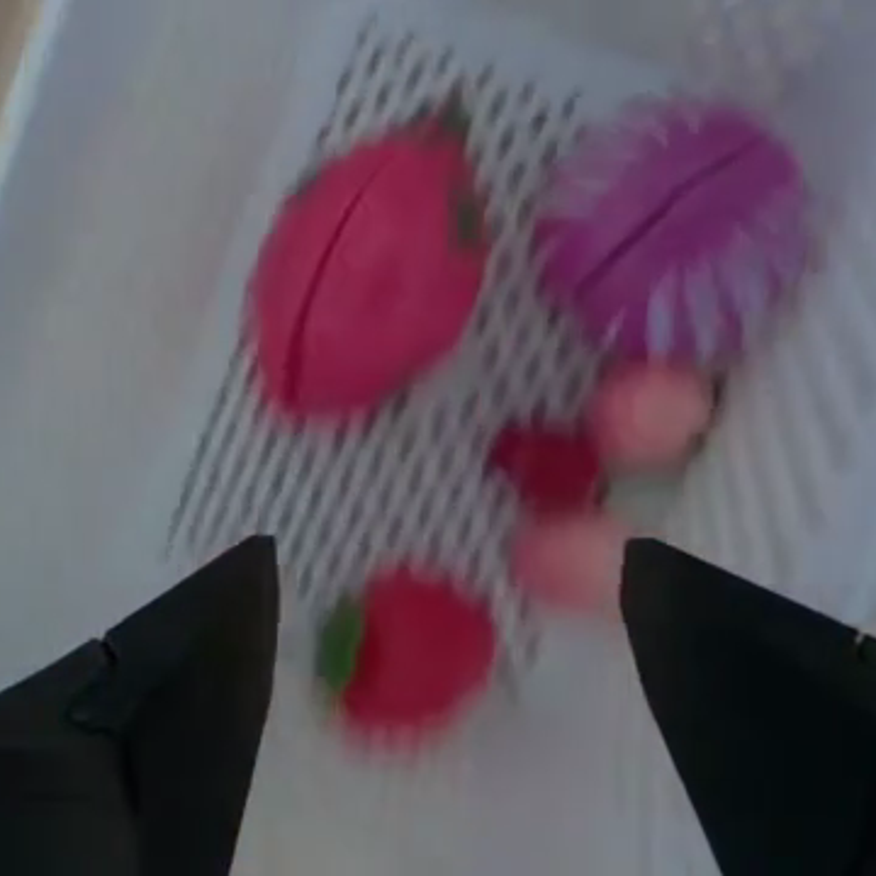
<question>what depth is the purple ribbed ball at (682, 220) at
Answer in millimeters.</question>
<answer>Roughly 165 millimeters.</answer>
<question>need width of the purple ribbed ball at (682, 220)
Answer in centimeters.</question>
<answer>Probably around 5.5 centimeters.</answer>
